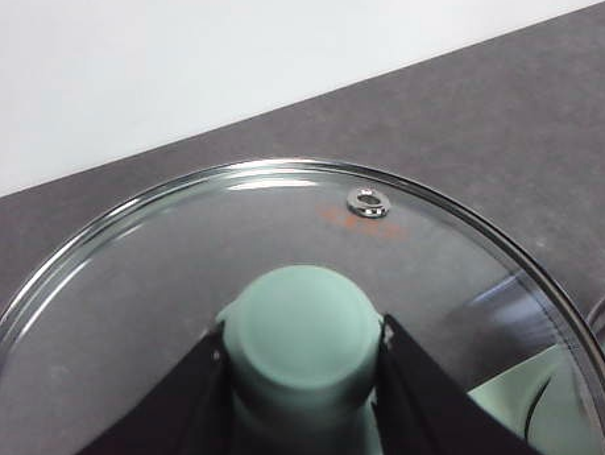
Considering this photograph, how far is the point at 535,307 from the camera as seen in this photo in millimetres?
165

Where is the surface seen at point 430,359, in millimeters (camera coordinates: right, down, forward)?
(21, 22, 101)

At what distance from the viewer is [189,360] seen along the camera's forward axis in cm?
10.2

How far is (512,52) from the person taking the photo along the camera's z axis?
0.733m

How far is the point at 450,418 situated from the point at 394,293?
0.262 ft

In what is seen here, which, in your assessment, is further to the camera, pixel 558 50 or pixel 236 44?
pixel 558 50

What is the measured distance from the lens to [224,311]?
0.379ft

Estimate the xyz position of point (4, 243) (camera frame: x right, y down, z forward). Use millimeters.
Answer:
(-262, 14, 531)

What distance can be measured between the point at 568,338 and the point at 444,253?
3.8cm

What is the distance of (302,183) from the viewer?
180 millimetres

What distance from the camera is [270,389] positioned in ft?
0.343

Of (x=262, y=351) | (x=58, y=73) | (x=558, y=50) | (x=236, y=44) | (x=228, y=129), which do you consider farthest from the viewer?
(x=558, y=50)

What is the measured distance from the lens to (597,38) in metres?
0.753

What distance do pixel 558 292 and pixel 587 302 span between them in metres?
0.366

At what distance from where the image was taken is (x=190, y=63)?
22.56 inches

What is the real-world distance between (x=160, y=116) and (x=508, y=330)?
1.635ft

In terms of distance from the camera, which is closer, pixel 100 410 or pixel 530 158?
pixel 100 410

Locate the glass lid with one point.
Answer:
[124,329]
